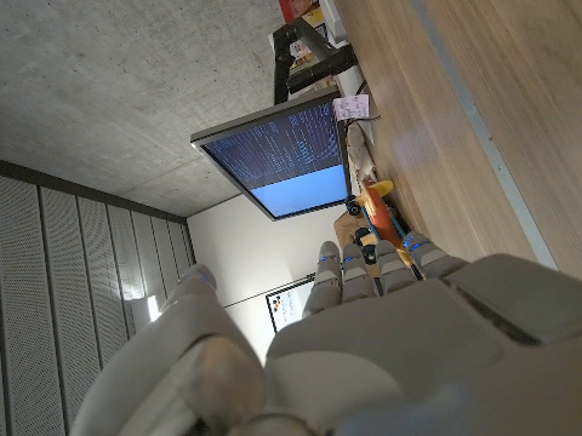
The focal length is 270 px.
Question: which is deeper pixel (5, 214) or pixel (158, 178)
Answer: pixel (158, 178)

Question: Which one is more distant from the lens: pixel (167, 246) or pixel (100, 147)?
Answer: pixel (167, 246)

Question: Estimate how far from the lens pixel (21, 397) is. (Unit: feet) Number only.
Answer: 3.5

